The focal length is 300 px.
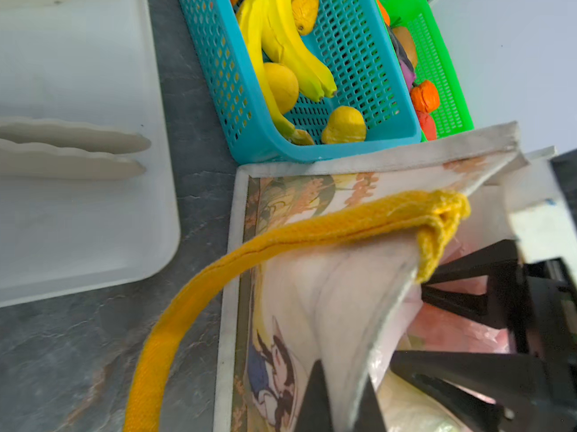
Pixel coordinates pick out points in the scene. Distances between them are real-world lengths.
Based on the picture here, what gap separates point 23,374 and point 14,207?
95 mm

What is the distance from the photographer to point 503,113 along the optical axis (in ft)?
1.798

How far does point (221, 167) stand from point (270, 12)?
0.193m

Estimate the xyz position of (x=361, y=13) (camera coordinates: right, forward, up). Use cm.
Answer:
(10.4, 39.9, 26.6)

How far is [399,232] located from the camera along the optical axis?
82 millimetres

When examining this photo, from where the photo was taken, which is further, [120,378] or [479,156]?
[120,378]

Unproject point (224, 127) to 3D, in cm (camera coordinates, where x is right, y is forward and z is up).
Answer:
(-6.2, 31.3, 8.5)

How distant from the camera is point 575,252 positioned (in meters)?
0.096

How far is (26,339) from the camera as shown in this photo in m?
0.209

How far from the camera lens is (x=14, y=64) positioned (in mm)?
237

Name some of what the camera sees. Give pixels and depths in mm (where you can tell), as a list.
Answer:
- yellow-orange handle (316, 230)
- yellow bananas (284, 32): 368 mm

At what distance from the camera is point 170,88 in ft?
0.994

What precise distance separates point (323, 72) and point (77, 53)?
0.244 m

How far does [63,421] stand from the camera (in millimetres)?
209

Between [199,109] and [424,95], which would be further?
[424,95]

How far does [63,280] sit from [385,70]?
15.67 inches

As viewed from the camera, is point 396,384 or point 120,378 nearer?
point 396,384

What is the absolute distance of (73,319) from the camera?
0.223m
